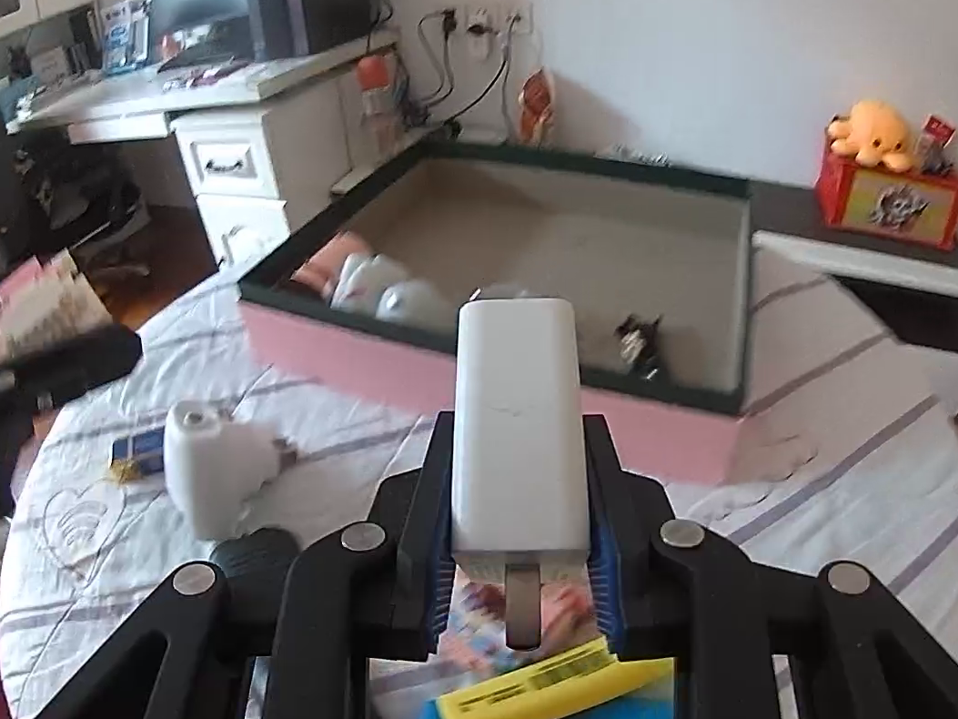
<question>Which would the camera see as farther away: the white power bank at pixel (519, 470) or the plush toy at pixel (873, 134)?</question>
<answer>plush toy</answer>
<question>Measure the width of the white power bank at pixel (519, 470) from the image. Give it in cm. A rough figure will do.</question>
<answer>2</answer>
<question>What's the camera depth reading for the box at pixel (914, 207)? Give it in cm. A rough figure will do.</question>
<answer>98</answer>
